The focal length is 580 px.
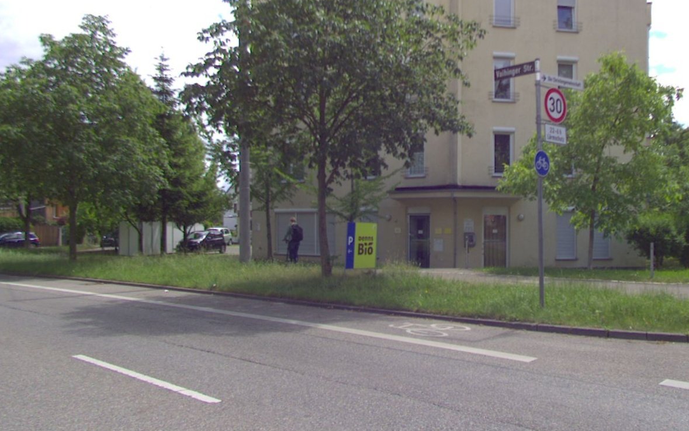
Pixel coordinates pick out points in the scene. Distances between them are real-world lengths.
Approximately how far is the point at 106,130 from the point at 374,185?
9893mm

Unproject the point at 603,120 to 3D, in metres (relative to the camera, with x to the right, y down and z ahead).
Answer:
(6.68, -2.38, 14.38)

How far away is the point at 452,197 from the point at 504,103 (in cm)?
475

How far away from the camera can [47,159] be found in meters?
21.4

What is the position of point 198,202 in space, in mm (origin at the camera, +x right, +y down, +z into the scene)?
(-7123, -650, 29932)

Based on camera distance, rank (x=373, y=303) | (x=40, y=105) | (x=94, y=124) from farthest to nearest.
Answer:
(x=94, y=124) > (x=40, y=105) > (x=373, y=303)

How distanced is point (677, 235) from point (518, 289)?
11.7 metres

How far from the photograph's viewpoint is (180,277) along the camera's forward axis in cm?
1661

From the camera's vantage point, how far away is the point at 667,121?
15.6 meters

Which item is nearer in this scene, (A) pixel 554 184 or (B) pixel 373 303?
(B) pixel 373 303

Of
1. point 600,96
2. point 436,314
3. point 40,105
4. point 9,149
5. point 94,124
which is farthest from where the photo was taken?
point 94,124

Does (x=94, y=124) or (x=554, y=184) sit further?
(x=94, y=124)

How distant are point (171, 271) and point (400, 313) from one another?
1013cm

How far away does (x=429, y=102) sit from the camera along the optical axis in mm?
12054

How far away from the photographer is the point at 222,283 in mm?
15031

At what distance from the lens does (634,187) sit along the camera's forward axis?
53.8ft

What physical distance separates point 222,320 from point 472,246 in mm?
13543

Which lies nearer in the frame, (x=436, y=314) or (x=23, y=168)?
(x=436, y=314)

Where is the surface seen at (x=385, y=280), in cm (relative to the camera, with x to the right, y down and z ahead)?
(95, 141, 1293)

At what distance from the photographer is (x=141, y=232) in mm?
34444

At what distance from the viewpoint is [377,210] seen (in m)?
19.9

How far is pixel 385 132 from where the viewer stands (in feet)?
40.4

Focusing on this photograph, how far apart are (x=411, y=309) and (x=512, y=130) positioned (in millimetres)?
14197
